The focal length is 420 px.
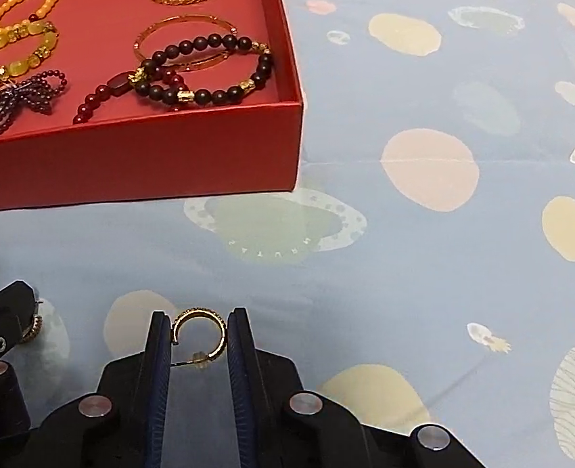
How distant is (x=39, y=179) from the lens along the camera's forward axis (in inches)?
5.73

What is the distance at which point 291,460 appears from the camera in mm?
71

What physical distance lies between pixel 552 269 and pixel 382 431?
0.13 metres

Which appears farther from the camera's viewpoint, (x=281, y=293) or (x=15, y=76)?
(x=15, y=76)

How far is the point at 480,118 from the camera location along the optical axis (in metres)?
0.20

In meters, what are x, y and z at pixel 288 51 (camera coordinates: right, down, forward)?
(0.003, -0.068, 0.149)

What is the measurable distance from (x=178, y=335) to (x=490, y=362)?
4.67 inches

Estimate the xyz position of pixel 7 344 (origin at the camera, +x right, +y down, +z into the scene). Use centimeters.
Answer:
(-8.8, 3.7, 11.0)

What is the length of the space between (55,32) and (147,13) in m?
0.07

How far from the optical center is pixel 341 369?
14.1 cm

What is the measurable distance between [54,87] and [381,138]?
0.597 feet

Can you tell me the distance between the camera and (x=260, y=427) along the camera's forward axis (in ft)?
0.26

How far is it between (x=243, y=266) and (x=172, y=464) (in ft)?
0.25

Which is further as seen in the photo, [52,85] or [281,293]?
[52,85]

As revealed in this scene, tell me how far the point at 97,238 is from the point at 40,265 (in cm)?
2.8

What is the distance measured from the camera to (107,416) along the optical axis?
0.230 ft

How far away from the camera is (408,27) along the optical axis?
238mm

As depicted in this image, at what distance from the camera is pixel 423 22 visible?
24.2 cm

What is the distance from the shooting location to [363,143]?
0.617 feet

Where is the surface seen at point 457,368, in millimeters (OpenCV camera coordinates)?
(65, 49, 142)

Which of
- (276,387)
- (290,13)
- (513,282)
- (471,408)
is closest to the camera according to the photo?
(276,387)

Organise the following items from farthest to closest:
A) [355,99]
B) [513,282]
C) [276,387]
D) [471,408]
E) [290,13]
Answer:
[290,13] > [355,99] > [513,282] > [471,408] > [276,387]

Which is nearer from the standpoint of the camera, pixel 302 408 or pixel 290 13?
pixel 302 408
